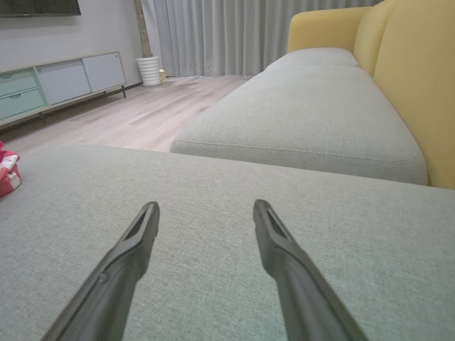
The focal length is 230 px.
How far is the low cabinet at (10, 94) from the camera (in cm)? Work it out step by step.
Real size ≈ 38.4 cm
Edges: (5, 70), (16, 123)
Size in pixels = √((16 - 5)² + (123 - 70)²) = 54 px
Distance = focal length · real size / size in pixels = 230 · 38.4 / 54 = 163.6 cm
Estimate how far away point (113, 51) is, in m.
2.52
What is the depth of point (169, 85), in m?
3.30
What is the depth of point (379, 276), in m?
0.17
